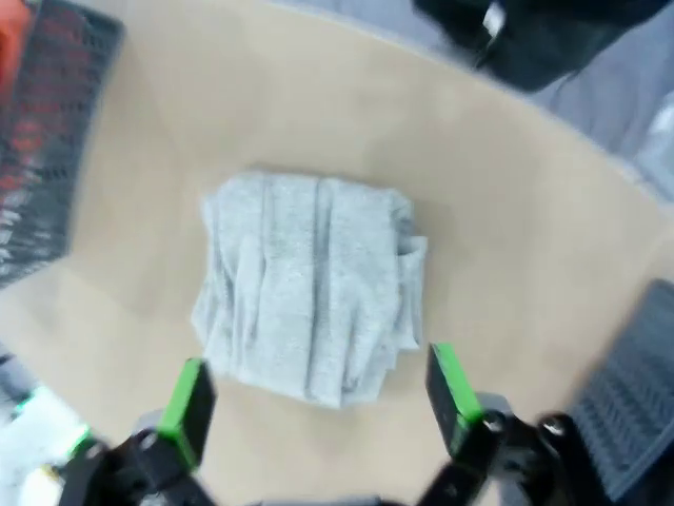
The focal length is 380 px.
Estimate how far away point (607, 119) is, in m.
0.949
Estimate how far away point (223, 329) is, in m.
0.293
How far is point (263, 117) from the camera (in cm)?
29.3
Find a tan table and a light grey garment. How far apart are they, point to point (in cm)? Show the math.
Tan table: pixel (506, 233), depth ≈ 27.9 cm
Light grey garment: pixel (311, 288), depth ≈ 26.4 cm
Difference across the image ≈ 15.5 cm
Depth difference = 27.9 - 26.4 = 1.5 cm
Distance = sqrt(difference across the image^2 + depth difference^2) = sqrt(15.5^2 + 1.5^2) = 15.6 cm
